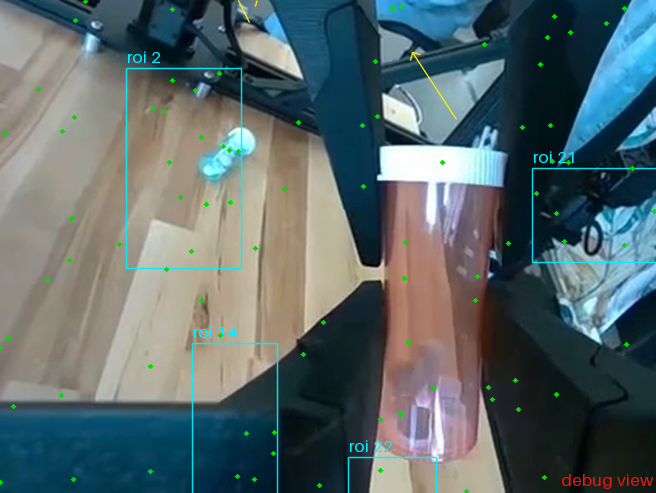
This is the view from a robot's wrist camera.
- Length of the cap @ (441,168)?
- 0.024 m or so.
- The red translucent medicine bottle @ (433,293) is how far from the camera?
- About 0.096 m from the camera.
